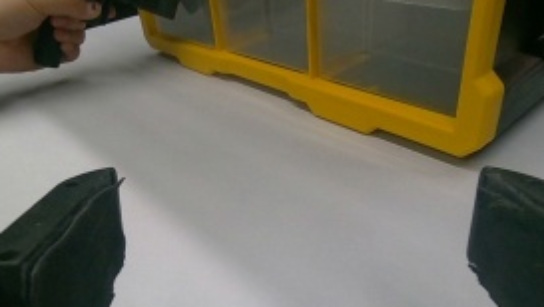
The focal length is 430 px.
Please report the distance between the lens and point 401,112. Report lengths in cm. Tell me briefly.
Point 401,112 appears at a camera distance of 27.9 centimeters.
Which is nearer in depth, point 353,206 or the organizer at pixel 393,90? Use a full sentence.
Comparing how far point 353,206 and the organizer at pixel 393,90 are from the camera, the nearer is point 353,206.
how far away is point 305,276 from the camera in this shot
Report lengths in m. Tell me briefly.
Along the camera's viewing axis, point 305,276 is 0.200 meters out.
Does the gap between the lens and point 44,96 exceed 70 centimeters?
no
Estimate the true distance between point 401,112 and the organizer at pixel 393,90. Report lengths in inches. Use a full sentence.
Taking depth into account, point 401,112 and the organizer at pixel 393,90 are 0.8 inches apart.
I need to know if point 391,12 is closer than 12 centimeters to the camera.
no
